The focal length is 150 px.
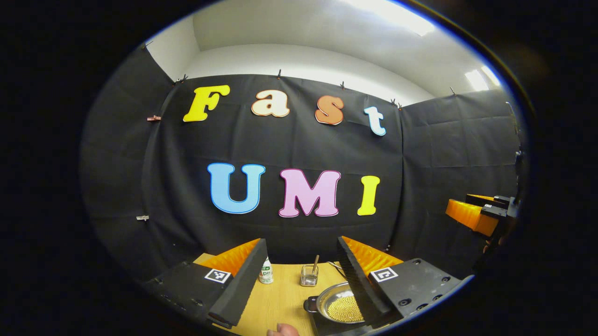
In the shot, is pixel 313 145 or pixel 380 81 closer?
pixel 313 145

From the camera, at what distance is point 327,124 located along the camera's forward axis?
892mm

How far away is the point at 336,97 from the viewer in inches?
36.34

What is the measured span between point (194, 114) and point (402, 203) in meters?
1.642

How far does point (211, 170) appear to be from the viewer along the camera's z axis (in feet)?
2.381

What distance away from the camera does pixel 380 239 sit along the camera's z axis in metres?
0.939

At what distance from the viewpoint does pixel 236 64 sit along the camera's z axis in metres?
0.852

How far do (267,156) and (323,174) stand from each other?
33.4cm

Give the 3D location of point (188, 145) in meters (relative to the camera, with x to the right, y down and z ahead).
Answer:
(-0.652, -0.171, 0.696)

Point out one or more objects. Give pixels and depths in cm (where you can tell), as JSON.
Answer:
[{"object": "wooden table", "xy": [280, 298]}, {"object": "clear glass holder", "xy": [308, 275]}, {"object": "small white bottle", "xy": [266, 271], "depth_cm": 48.0}]

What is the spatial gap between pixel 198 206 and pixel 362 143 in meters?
1.123

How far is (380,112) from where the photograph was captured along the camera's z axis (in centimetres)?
100.3

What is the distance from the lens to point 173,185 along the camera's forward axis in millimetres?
657

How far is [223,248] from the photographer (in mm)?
703

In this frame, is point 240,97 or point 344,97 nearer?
point 240,97

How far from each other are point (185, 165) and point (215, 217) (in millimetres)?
385

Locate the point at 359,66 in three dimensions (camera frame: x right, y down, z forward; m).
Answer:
(0.684, -1.333, 1.181)

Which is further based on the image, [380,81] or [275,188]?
[380,81]
